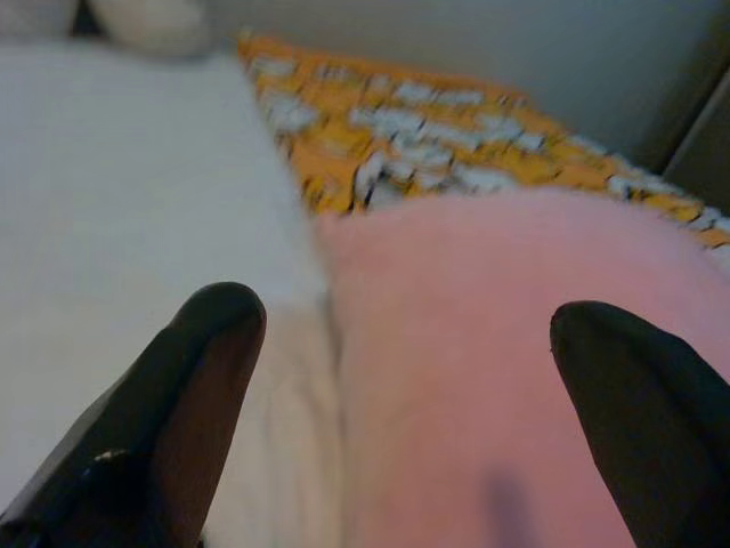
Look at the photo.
what depth is pixel (29, 273) at
[a] 52.4 centimeters
[b] 36.3 centimeters
[b]
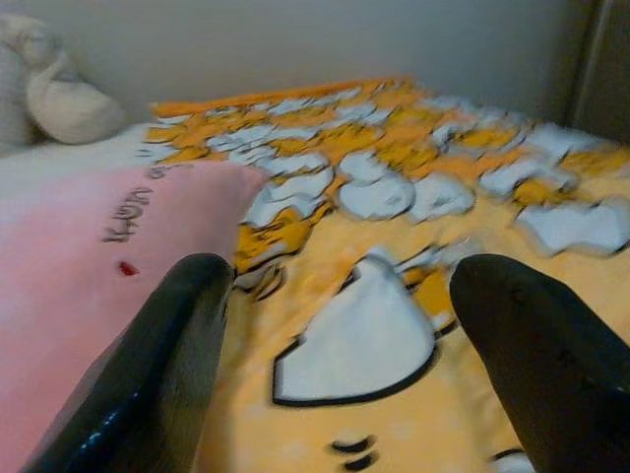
what depth is the pillow at pixel (88, 265) at
[a] 9.4 centimeters
[b] 20.0 centimeters
[b]
